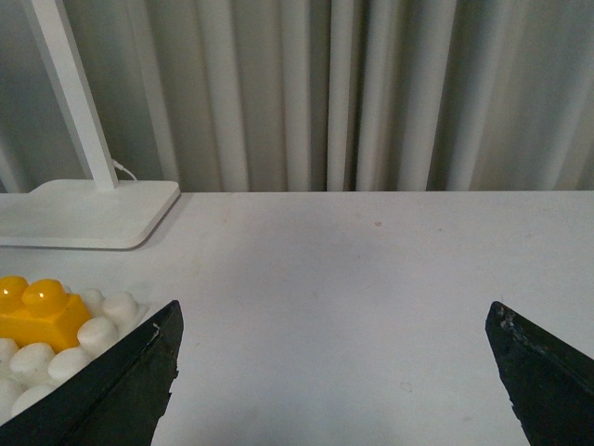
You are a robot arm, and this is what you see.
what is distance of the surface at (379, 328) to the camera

0.328 metres

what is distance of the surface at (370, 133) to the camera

0.528 metres

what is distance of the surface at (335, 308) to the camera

0.350 metres

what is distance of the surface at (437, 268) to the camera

0.402 metres

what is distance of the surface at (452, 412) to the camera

0.261 metres

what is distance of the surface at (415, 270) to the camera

0.398 metres

